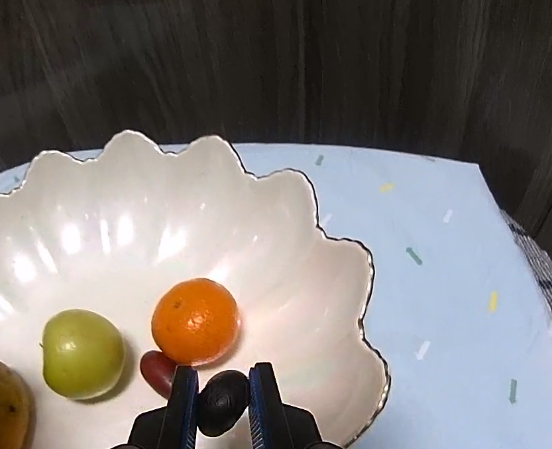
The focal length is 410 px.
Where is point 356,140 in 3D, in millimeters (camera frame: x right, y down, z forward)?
(108, -113, 532)

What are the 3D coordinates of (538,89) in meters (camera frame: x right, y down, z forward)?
(0.218, -0.116, 0.274)

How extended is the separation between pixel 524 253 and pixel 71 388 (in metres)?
0.307

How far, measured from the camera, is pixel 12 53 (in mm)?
330

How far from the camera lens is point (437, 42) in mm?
347

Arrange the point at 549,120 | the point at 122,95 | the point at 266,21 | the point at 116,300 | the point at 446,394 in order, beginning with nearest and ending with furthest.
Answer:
the point at 446,394 → the point at 116,300 → the point at 549,120 → the point at 122,95 → the point at 266,21

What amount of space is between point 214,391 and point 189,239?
0.153m

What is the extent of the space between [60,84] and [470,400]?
0.466 m

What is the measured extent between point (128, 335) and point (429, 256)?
0.672 feet

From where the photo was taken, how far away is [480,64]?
1.037 ft

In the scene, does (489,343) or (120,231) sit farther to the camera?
(120,231)

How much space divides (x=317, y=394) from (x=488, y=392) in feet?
0.363

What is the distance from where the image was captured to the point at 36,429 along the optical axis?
7.01 inches

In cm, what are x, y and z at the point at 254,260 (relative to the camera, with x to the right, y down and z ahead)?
(-1.2, 2.1, 23.9)

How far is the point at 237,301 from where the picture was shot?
0.238 metres

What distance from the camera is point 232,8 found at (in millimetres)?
447

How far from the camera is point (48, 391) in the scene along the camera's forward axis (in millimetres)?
196

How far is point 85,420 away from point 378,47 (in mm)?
443

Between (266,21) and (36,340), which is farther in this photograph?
(266,21)

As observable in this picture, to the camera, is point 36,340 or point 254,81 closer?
point 36,340

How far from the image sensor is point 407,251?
27.5cm

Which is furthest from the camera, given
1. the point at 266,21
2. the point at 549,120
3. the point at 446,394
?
the point at 266,21

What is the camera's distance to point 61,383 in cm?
17.2
